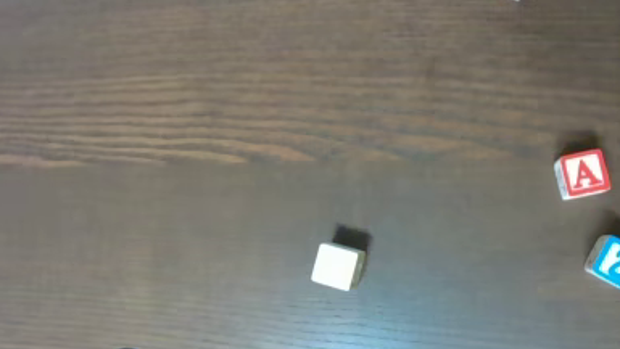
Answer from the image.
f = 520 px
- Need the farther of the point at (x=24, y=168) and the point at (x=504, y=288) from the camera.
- The point at (x=24, y=168).
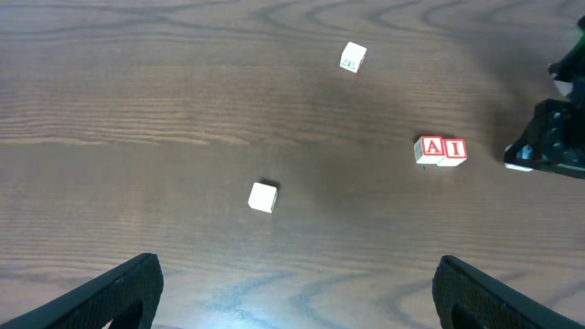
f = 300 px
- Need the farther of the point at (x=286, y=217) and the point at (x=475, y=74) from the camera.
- The point at (x=475, y=74).
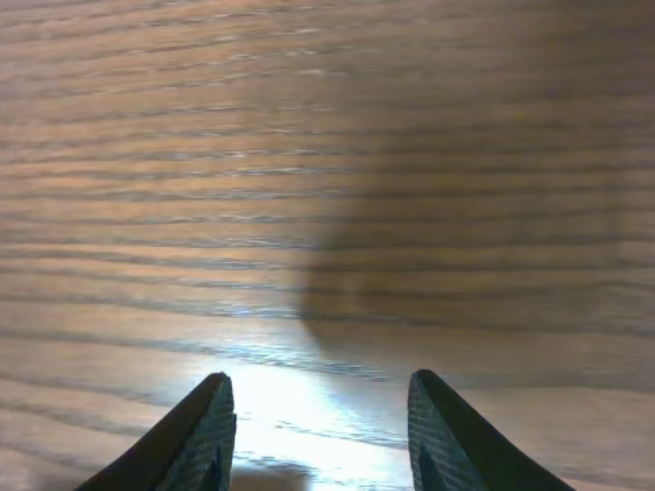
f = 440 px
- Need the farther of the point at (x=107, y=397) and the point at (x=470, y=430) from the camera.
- The point at (x=107, y=397).
